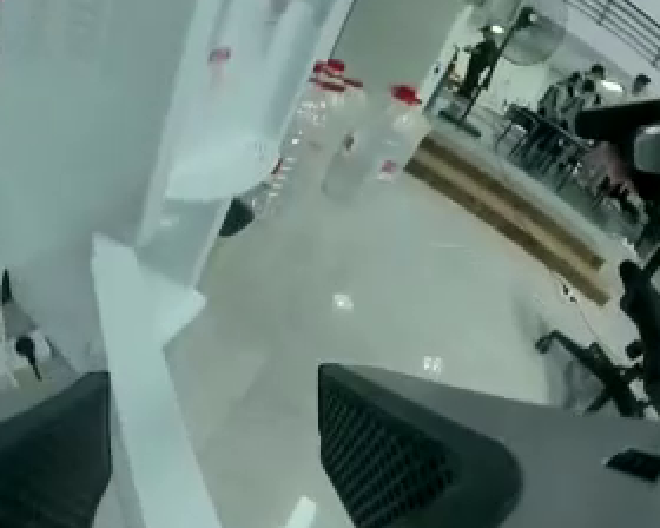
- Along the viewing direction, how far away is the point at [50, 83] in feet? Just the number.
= 0.7
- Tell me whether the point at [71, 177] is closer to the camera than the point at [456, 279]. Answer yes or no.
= Yes.
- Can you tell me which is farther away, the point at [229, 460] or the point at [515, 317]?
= point at [515, 317]
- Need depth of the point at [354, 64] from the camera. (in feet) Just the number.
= 4.8
